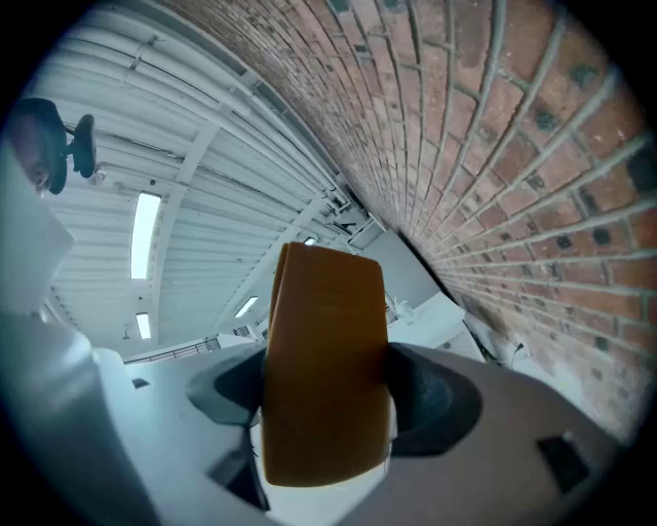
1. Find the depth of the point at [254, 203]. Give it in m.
The camera is 1.996 metres from the point at [254, 203].
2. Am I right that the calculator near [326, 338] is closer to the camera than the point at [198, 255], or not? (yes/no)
Yes.
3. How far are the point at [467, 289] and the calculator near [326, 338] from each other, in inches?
Approximately 47.1 inches.
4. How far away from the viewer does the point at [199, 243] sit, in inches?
About 74.0 inches.
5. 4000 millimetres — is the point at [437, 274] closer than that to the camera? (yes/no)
Yes.
